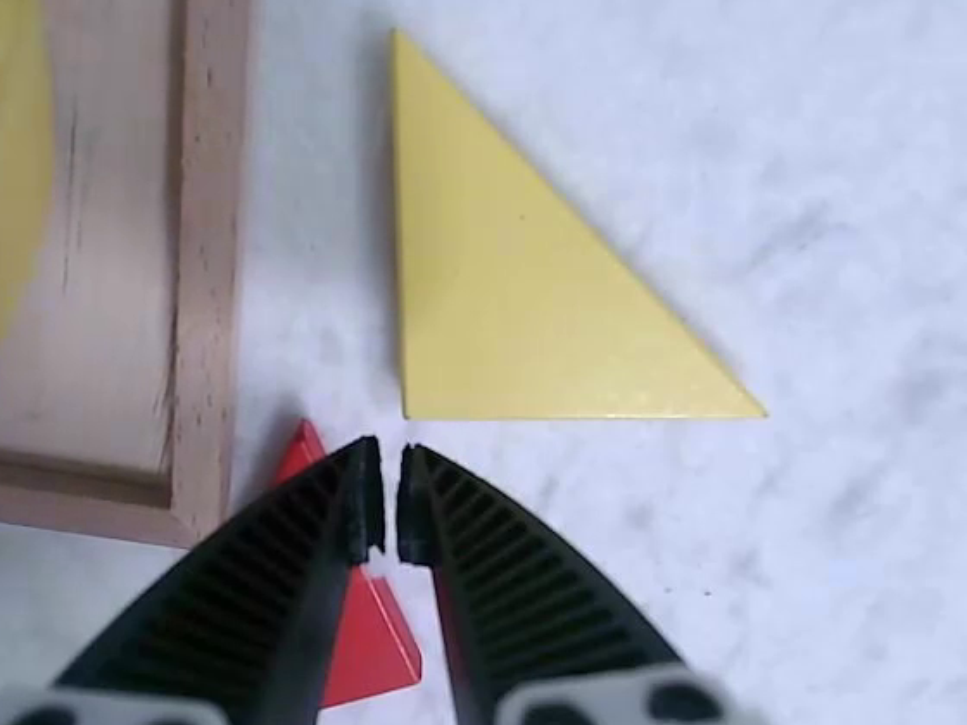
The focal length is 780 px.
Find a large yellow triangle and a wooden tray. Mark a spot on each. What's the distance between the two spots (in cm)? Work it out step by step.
Large yellow triangle: pixel (527, 323), depth: about 14.2 cm
Wooden tray: pixel (97, 434), depth: about 16.0 cm
Gap in the image plane: about 8.9 cm
Depth gap = 16.0 - 14.2 = 1.8 cm
Straight-line distance = sqrt(gap in the image plane^2 + depth gap^2) = sqrt(8.9^2 + 1.8^2) = 9.1 cm
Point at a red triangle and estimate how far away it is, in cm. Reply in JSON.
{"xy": [377, 658], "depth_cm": 17.4}
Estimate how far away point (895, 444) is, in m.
0.160
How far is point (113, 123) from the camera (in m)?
0.137
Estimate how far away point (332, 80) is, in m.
0.135
